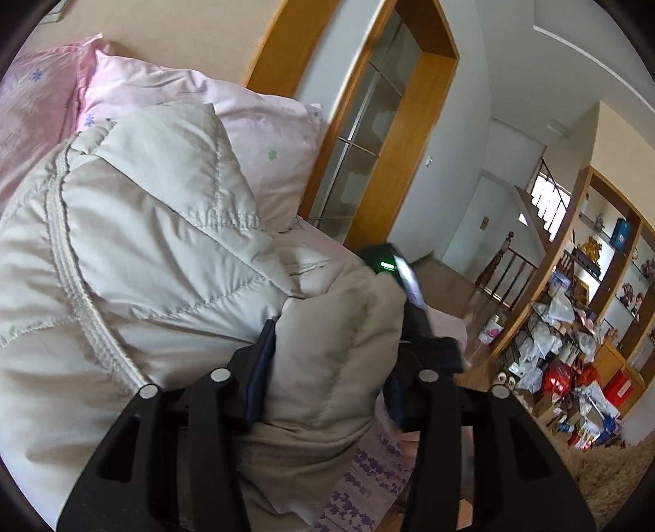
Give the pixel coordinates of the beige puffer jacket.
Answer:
(143,253)

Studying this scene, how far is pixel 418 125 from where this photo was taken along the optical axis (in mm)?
1583

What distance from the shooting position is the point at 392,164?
174.4cm

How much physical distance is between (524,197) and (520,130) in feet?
4.253

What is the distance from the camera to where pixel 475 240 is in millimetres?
4138

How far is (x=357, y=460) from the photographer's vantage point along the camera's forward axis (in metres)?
0.199

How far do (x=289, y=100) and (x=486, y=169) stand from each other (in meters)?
4.663

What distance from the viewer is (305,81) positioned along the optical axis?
59.5cm

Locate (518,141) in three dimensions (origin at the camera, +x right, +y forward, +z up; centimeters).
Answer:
(358.0, 323.5, 235.8)

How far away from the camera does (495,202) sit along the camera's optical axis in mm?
3805

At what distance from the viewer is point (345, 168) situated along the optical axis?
159.0 centimetres

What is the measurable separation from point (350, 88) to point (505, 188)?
14.489 ft

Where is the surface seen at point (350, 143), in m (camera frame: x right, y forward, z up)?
(0.150, 1.473, 0.801)

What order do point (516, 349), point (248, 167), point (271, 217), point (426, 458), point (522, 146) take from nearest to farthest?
point (426, 458)
point (248, 167)
point (271, 217)
point (516, 349)
point (522, 146)

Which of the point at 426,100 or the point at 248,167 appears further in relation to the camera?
the point at 426,100

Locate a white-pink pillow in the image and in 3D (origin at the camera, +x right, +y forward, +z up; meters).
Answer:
(262, 135), at (-0.125, 0.433, 0.259)

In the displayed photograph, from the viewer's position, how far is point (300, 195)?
0.648m

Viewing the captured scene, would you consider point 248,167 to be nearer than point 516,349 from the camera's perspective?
Yes

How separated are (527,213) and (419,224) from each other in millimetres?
2890
